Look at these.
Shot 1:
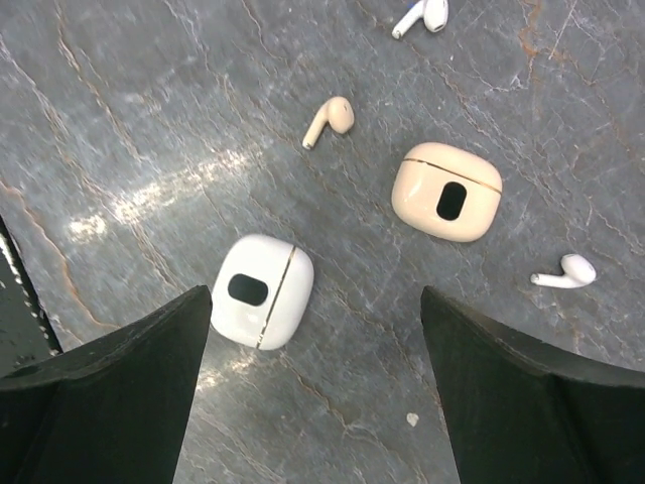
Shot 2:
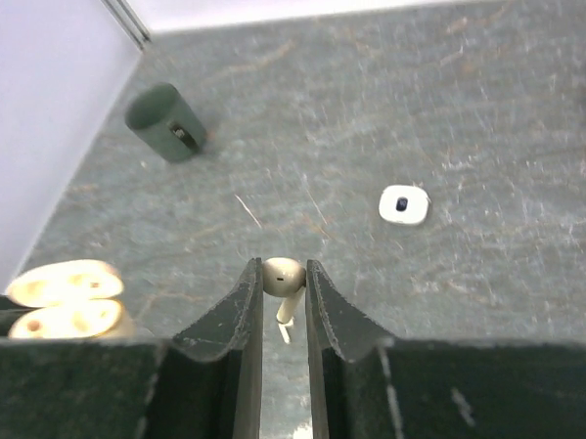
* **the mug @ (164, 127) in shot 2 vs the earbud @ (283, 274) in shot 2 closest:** The earbud.
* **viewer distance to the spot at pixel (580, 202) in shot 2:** 15 in.
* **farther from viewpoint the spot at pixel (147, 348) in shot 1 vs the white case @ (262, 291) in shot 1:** The white case @ (262, 291) in shot 1.
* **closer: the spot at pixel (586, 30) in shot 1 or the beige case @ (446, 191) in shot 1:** The beige case @ (446, 191) in shot 1.
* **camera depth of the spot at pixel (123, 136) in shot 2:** 27 in.
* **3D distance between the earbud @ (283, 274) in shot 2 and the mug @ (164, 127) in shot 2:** 18 in.
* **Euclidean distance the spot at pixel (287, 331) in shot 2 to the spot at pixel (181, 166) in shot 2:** 13 in.
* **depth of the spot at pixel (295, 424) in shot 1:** 8 in.
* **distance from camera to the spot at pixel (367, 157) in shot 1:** 8 in.
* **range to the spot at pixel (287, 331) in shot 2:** 17 in.
